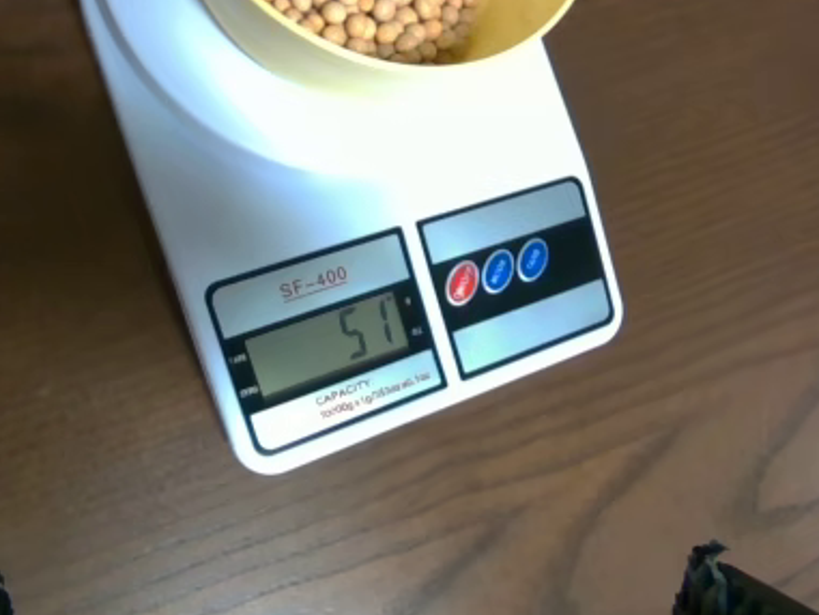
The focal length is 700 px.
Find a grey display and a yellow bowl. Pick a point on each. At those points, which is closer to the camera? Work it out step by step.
Grey display: at (347, 336), depth ≈ 22.2 cm
Yellow bowl: at (256, 22), depth ≈ 16.5 cm
Compare the depths: 16.5 < 22.2
Closer: yellow bowl
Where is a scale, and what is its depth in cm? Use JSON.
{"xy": [379, 224], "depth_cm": 22.5}
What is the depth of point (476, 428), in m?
0.25
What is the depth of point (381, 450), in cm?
24.2
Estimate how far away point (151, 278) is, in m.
0.23
